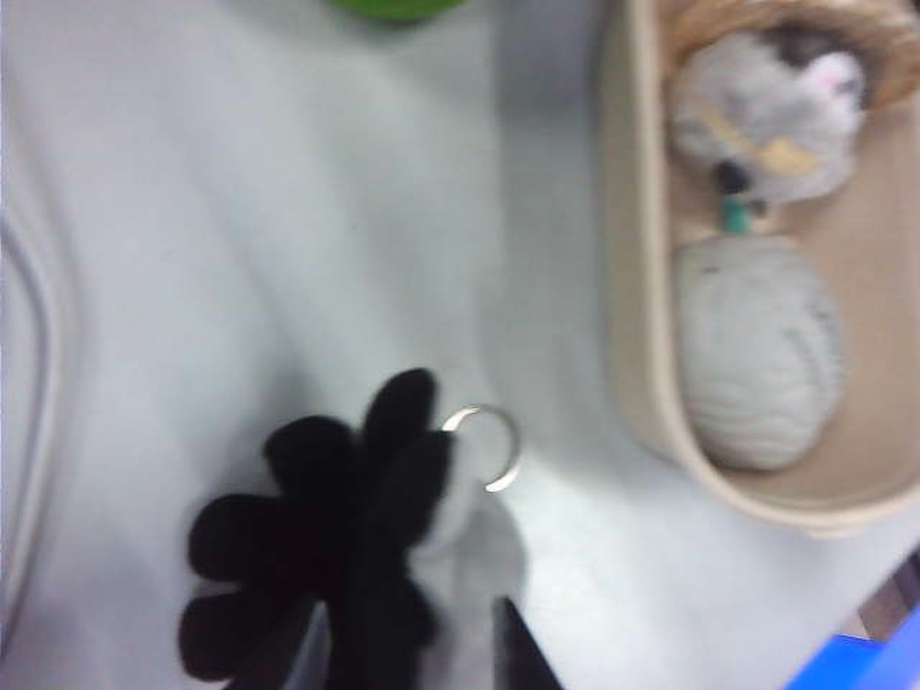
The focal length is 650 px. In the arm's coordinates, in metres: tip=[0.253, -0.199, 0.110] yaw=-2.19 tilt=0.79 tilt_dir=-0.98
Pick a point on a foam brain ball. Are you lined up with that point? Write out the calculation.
Foam brain ball: at (758, 329)
Going straight down, the gripper lands at: (375, 585)
Error right in the picture ≈ 0.104 m
Error up in the picture ≈ 0.062 m
Picture right, in the arm's axes = (cos(yaw), sin(yaw)) = (cos(-2.19), sin(-2.19)) = (-0.580, -0.814)
Picture up, in the arm's axes = (-sin(yaw), cos(yaw)) = (0.814, -0.580)
Move = error right × picture right + error up × picture up = 0.104 × (-0.580, -0.814) + 0.062 × (0.814, -0.580) = (-0.010, -0.121) m
New position = tip + move = (0.253, -0.199) + (-0.010, -0.121) = (0.243, -0.320) m
Distance to move = √((-0.010)² + (-0.121)²) = 0.121 m
Lined up (within 0.02 m)? 0.121 ≥ 0.02, so no
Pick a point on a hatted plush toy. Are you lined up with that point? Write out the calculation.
Hatted plush toy: at (778, 79)
Going straight down, the gripper lands at: (375, 585)
Error right in the picture ≈ 0.108 m
Error up in the picture ≈ 0.131 m
Picture right, in the arm's axes = (cos(yaw), sin(yaw)) = (cos(-2.19), sin(-2.19)) = (-0.580, -0.814)
Picture up, in the arm's axes = (-sin(yaw), cos(yaw)) = (0.814, -0.580)
Move = error right × picture right + error up × picture up = 0.108 × (-0.580, -0.814) + 0.131 × (0.814, -0.580) = (0.044, -0.164) m
New position = tip + move = (0.253, -0.199) + (0.044, -0.164) = (0.297, -0.363) m
Distance to move = √(0.044² + (-0.164)²) = 0.170 m
Lined up (within 0.02 m)? 0.170 ≥ 0.02, so no
